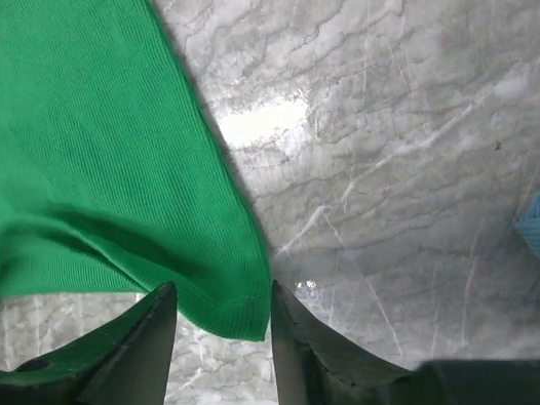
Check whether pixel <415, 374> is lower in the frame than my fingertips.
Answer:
Yes.
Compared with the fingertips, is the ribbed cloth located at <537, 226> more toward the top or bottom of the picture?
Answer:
The ribbed cloth located at <537, 226> is nearer the top of the picture than the fingertips.
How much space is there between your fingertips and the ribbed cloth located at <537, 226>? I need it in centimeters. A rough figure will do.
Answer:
I'd put it at 10 centimeters.
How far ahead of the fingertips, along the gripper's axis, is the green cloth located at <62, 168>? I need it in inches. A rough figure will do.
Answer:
3 inches along the approach axis.
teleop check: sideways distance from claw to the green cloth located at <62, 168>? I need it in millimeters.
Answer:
81 millimeters left, roughly.
